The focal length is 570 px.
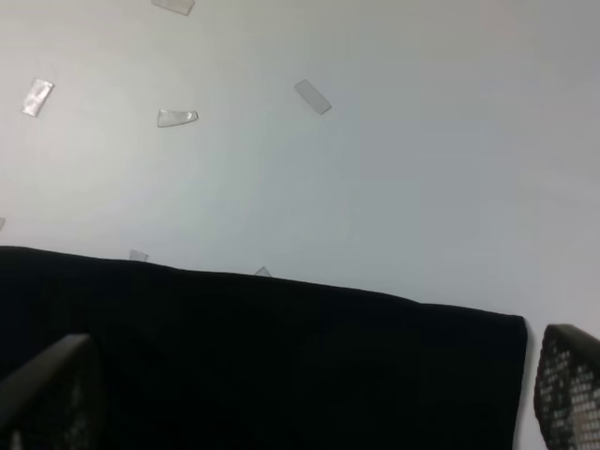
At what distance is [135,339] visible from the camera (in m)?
0.394

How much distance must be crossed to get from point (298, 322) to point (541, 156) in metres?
0.221

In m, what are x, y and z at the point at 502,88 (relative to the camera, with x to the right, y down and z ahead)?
(0.152, -0.104, 0.438)

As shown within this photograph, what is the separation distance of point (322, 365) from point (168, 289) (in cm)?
11.9

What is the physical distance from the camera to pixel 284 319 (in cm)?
39.6

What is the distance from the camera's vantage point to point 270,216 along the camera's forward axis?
433 mm

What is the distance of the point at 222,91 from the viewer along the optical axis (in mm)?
443

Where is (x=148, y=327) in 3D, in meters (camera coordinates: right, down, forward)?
(-0.106, 0.070, 0.395)

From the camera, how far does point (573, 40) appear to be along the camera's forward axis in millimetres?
440

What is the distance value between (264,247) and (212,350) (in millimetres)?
87

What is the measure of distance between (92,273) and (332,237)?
174 millimetres

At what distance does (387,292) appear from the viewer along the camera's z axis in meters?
0.425

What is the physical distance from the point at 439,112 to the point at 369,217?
96mm

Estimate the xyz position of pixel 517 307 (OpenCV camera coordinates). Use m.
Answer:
(0.158, 0.060, 0.421)

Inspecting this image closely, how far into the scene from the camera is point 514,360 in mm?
401

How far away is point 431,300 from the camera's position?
0.423 m

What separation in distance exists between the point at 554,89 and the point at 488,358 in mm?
208

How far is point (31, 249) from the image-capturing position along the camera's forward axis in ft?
1.361
